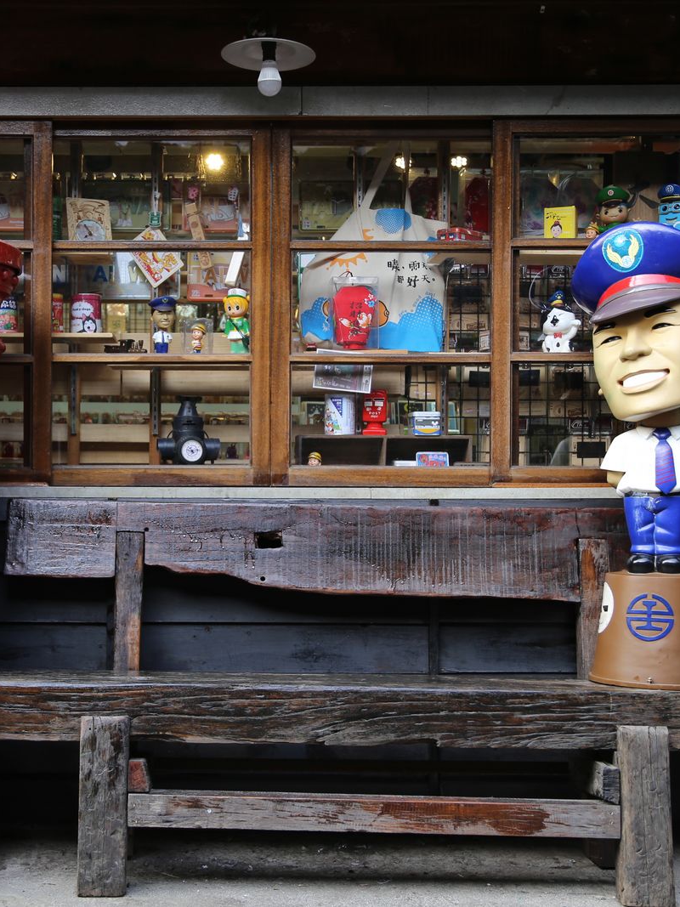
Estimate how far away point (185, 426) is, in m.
4.340
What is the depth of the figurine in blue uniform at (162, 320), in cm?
441.0
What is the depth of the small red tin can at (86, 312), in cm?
439.8
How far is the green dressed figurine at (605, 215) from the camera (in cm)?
431.6
